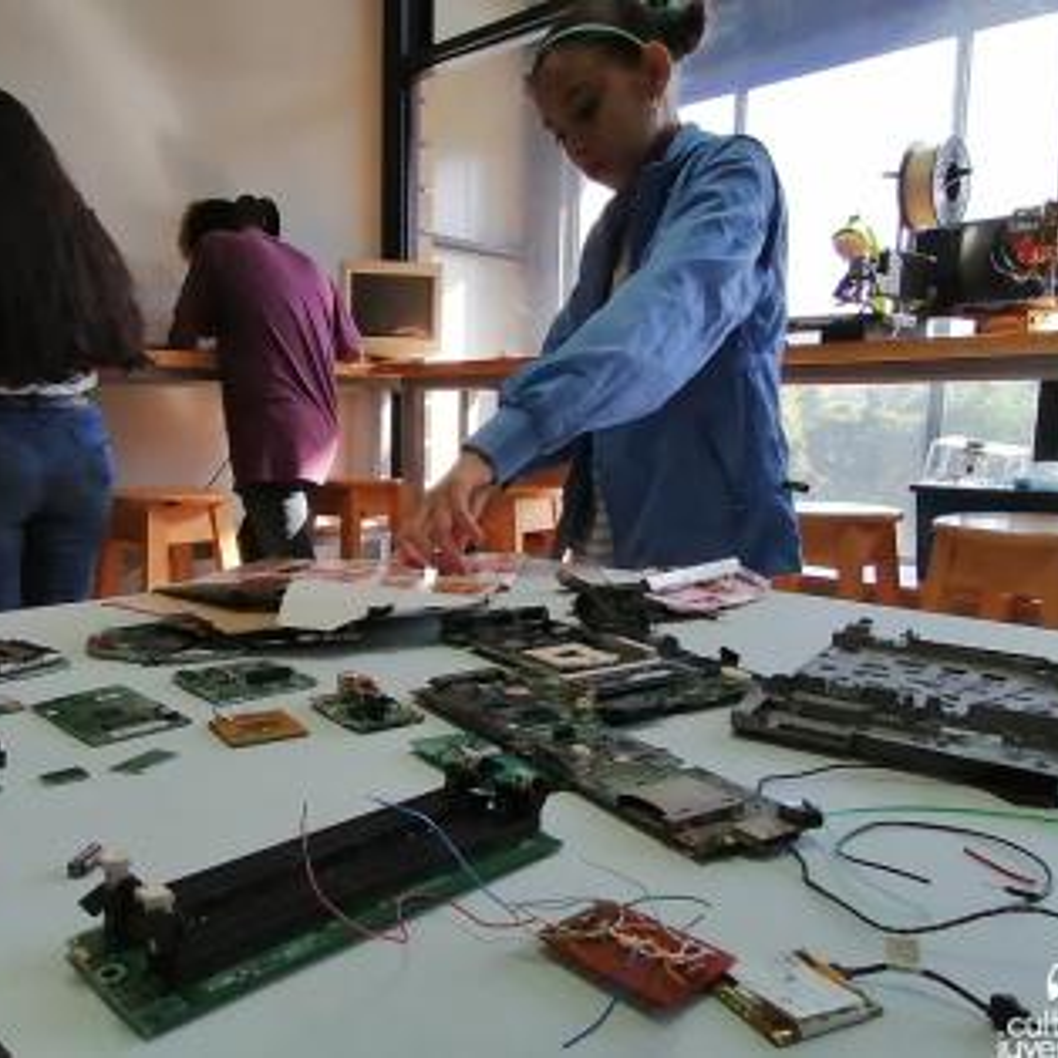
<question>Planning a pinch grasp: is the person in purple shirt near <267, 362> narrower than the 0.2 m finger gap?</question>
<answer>no</answer>
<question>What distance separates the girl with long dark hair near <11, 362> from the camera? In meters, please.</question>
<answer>1.82 m</answer>
